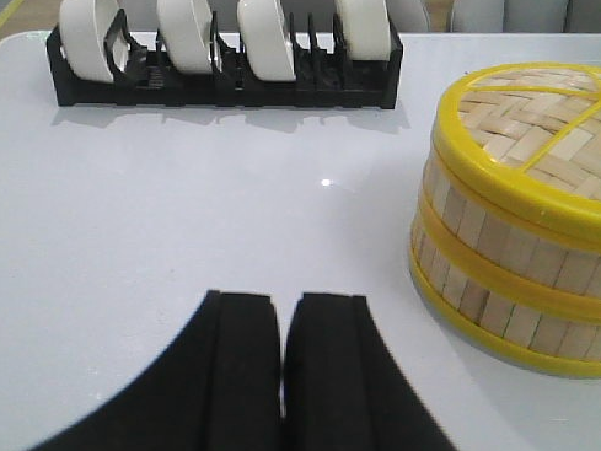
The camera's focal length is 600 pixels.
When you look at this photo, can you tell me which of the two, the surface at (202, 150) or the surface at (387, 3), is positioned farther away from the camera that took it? The surface at (387, 3).
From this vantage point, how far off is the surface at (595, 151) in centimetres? 39.0 centimetres.
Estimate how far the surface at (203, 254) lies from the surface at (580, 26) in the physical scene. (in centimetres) 87.4 centimetres.
